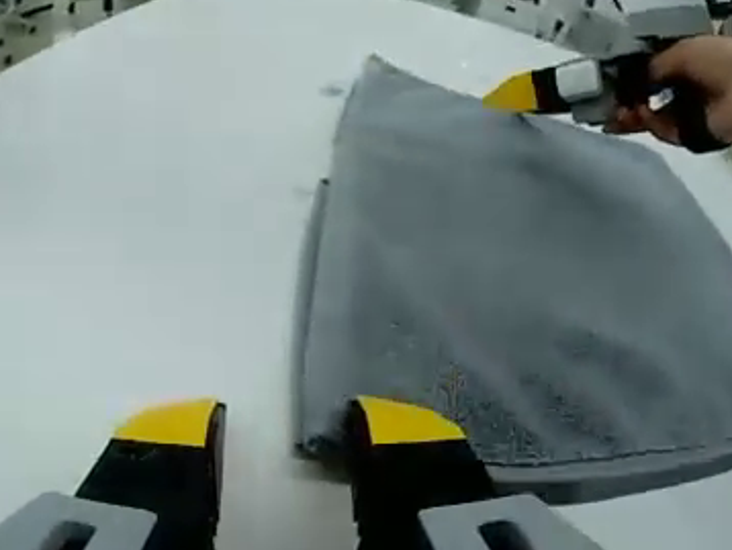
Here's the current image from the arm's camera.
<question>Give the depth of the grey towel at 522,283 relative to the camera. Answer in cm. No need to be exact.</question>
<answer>Around 20 centimetres</answer>
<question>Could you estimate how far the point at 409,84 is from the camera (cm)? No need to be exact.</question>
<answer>Around 34 centimetres</answer>
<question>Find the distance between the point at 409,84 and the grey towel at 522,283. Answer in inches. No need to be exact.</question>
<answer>Around 9 inches</answer>
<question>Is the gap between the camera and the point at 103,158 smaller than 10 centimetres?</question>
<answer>Nope</answer>
